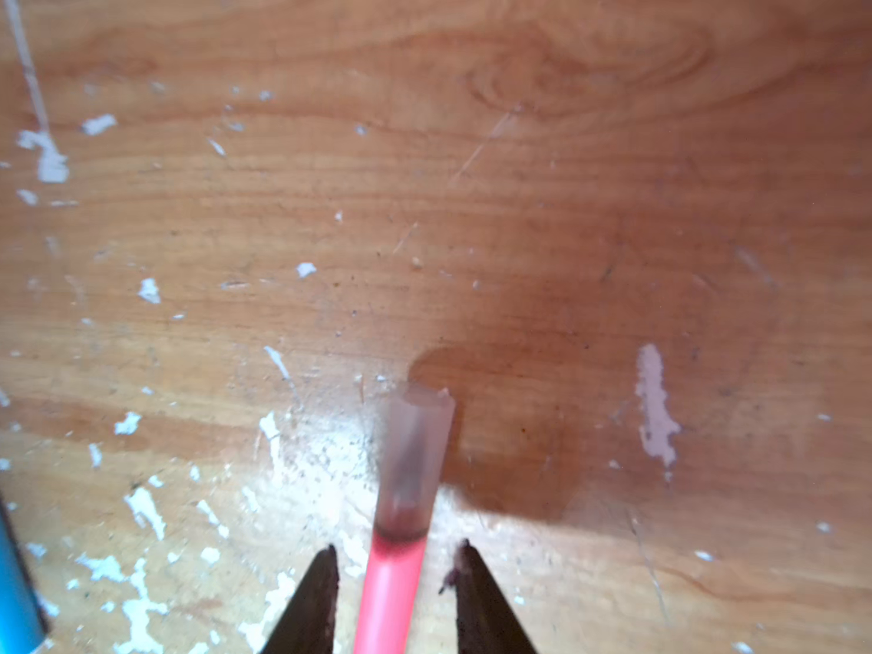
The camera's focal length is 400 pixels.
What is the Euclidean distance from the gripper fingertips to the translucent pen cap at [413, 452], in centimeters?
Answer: 2.6cm
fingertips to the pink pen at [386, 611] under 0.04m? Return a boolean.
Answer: true
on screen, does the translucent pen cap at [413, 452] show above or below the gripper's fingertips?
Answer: above
